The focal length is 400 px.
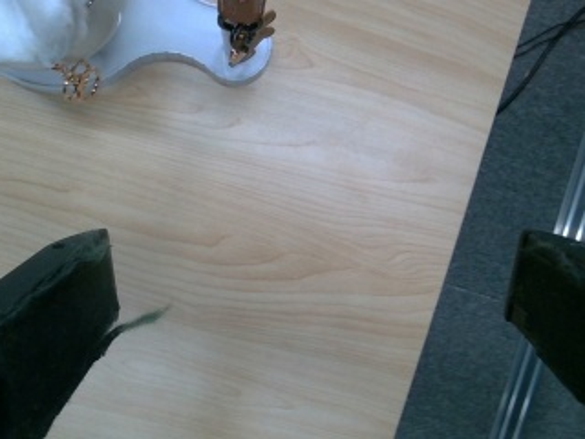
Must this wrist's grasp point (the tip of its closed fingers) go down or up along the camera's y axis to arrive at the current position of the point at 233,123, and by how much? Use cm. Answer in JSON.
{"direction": "up", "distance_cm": 8.6}

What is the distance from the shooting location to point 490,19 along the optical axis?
0.349 metres

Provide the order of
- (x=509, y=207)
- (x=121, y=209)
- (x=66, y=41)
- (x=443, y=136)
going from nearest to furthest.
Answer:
(x=66, y=41) < (x=121, y=209) < (x=443, y=136) < (x=509, y=207)

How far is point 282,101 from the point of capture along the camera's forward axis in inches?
13.07

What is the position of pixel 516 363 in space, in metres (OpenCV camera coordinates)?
(0.614, 0.394, 1.109)

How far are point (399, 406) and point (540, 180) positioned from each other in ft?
3.051

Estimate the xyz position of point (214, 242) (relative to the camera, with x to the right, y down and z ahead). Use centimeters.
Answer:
(-6.6, 1.9, 33.4)

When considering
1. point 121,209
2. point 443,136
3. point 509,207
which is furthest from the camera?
point 509,207

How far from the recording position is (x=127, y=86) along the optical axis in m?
0.315

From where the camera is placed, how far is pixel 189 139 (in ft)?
1.065

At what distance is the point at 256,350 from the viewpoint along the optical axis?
1.135 ft

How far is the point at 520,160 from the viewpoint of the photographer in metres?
1.052

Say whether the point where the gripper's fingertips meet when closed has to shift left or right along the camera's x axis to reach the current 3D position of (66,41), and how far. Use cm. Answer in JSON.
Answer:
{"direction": "left", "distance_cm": 12.3}

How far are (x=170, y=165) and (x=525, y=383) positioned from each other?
1.195 metres

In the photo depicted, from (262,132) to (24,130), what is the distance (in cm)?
19.0

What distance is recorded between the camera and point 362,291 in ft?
1.161

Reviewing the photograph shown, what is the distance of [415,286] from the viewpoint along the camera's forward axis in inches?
14.18

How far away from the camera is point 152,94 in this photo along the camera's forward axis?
31.8 centimetres

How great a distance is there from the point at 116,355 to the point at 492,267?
1004mm

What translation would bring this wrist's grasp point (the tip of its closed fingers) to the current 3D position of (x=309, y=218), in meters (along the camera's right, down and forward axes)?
(0.010, -0.007, 0.230)

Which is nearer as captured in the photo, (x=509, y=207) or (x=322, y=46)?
(x=322, y=46)

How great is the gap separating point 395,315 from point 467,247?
2.578 feet

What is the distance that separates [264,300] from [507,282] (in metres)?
0.952

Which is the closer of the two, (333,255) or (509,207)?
(333,255)

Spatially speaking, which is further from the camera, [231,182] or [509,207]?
[509,207]

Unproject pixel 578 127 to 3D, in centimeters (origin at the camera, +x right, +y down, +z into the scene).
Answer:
(74.9, -24.2, 106.4)

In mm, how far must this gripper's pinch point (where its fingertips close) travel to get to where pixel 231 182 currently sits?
229
